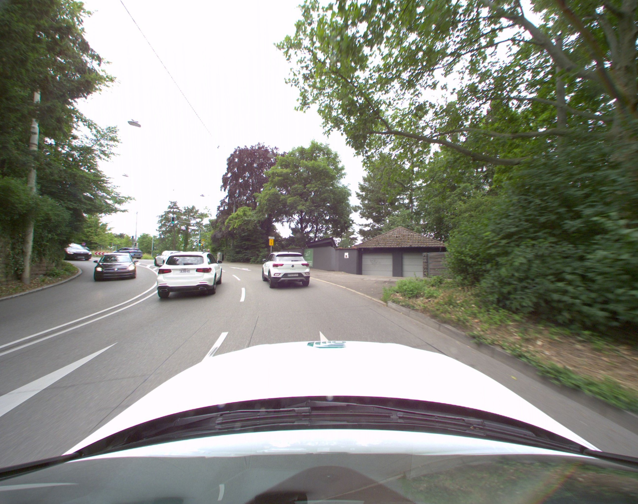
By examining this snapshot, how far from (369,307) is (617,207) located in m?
4.69

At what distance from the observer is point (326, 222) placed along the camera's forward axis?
33.5 m

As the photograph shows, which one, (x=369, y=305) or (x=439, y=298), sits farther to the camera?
(x=369, y=305)

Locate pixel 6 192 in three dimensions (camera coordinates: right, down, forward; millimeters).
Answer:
(-12127, -2175, 9116)

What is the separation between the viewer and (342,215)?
25.0 meters

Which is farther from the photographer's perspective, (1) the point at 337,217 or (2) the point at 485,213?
(1) the point at 337,217

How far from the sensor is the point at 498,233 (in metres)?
4.23

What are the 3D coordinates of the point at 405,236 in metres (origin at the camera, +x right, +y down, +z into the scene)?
(6.87, -1.17, 20.03)

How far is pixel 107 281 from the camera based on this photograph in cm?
1287

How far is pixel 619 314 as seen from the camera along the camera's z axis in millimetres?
2672

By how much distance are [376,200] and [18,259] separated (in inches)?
1263

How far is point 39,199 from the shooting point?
10336 millimetres

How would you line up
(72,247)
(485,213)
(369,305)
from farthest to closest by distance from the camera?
1. (72,247)
2. (369,305)
3. (485,213)

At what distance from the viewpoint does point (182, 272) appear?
773 centimetres

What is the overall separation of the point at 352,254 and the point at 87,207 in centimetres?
1707

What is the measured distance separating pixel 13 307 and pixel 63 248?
12575 mm

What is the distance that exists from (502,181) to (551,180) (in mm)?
652

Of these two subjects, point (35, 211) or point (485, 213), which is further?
point (35, 211)

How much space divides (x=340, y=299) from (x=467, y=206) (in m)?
14.7

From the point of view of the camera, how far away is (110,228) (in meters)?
58.6

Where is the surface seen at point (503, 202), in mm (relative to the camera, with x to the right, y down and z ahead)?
(3051, -800, 4047)

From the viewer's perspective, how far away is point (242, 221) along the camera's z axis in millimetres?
27339

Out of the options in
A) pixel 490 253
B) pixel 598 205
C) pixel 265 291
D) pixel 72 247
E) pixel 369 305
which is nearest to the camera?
pixel 598 205
